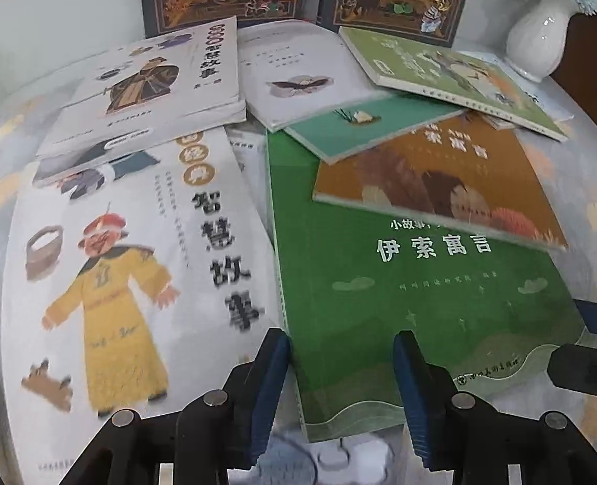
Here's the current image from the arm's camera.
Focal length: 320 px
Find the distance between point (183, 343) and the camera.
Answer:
Roughly 123 mm from the viewpoint.
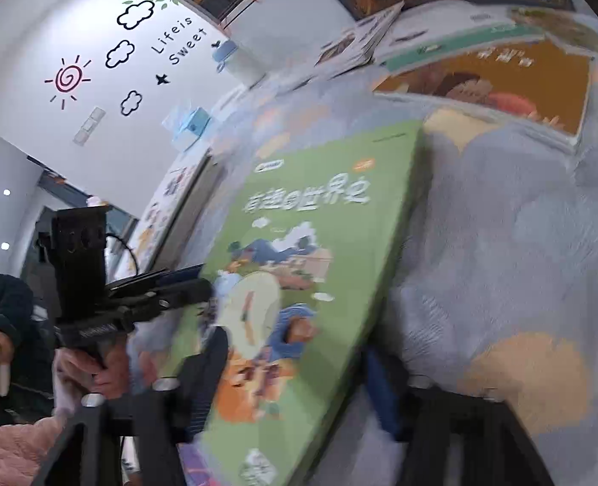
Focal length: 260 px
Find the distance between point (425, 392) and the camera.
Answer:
Roughly 70 mm from the viewpoint.
